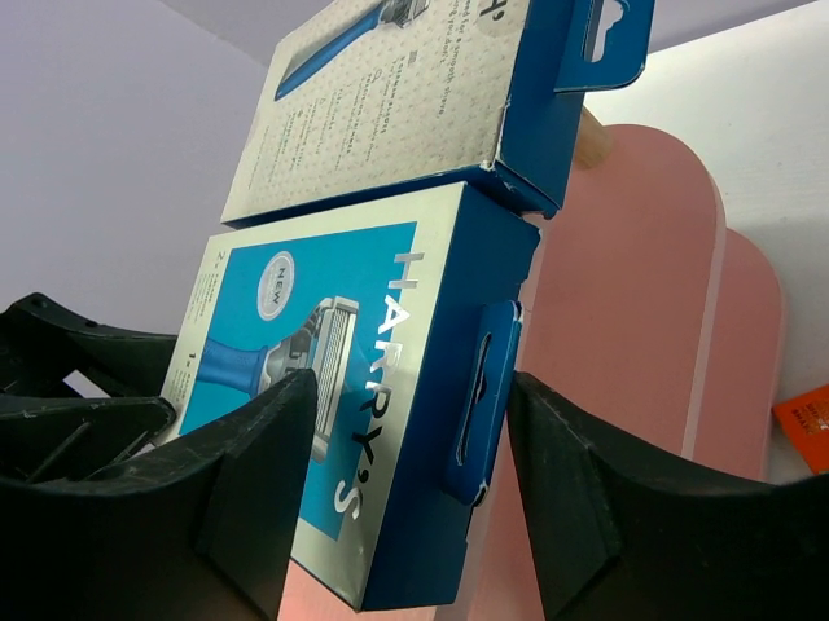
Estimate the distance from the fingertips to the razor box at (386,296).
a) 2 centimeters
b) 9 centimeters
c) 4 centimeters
a
